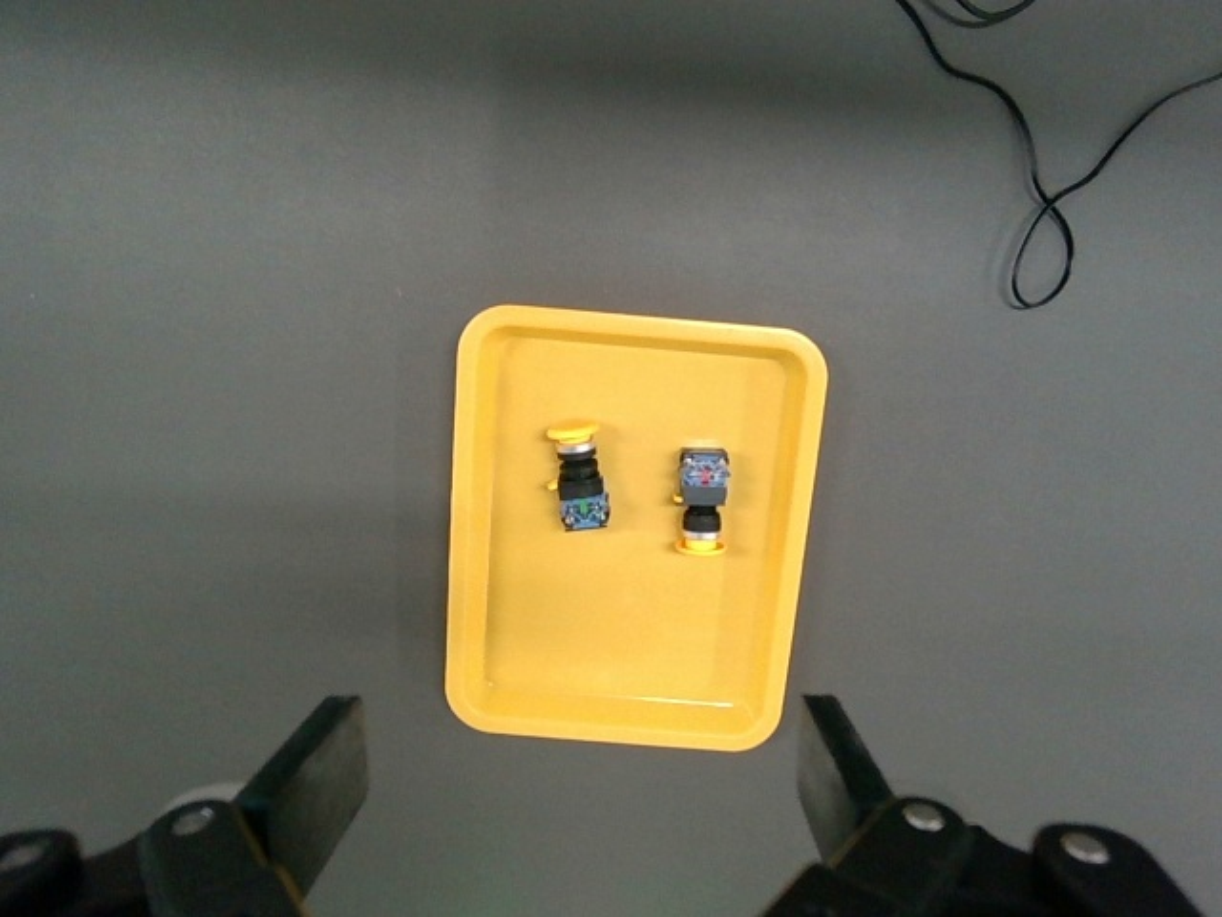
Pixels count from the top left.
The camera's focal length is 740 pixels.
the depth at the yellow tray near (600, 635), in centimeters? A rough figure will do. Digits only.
60
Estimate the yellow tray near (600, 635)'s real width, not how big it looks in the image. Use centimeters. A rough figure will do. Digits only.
26
